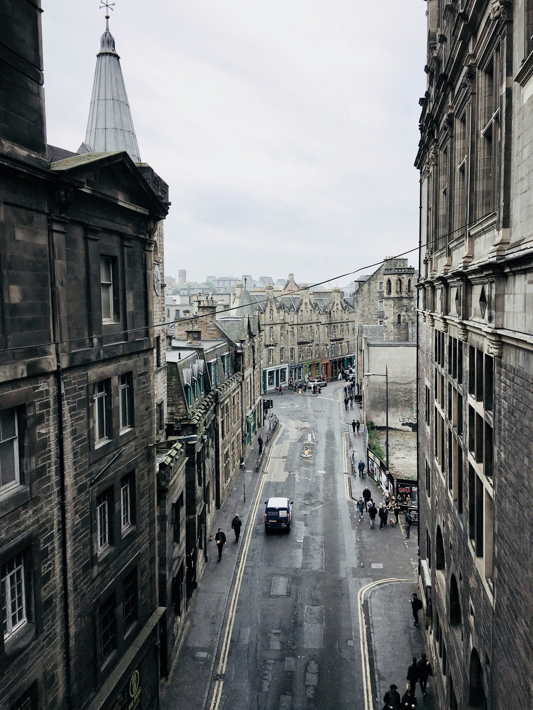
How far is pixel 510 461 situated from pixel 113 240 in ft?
36.1

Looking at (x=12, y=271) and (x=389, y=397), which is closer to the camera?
(x=12, y=271)

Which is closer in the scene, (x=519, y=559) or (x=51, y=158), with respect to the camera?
(x=519, y=559)

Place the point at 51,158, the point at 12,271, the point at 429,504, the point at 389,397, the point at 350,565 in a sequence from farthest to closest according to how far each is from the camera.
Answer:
1. the point at 389,397
2. the point at 350,565
3. the point at 429,504
4. the point at 51,158
5. the point at 12,271

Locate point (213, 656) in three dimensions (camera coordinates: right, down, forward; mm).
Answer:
(-1950, 11194, 19875)

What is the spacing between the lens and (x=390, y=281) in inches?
2263

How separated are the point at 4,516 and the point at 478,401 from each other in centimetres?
948

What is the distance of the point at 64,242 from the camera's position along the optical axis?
38.5 ft

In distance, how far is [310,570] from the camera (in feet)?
85.1

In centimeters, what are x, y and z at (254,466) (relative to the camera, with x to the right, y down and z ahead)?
(-100, 903, 4350)

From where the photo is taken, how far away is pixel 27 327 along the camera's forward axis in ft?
34.4

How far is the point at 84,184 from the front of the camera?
38.7 feet

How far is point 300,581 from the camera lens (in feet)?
81.8

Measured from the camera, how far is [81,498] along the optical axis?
12.5 m

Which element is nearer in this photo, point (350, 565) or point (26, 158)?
point (26, 158)

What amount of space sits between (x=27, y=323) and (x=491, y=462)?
947 cm

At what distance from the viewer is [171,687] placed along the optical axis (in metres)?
18.2

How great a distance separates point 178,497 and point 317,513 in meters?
14.9

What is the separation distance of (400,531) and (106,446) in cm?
2192

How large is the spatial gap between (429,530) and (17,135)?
58.6ft

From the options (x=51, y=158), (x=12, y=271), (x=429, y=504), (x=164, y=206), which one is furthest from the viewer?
(x=429, y=504)

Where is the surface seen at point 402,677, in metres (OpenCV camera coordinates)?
(4.69, 11.13, 18.44)

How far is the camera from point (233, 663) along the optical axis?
19312 millimetres
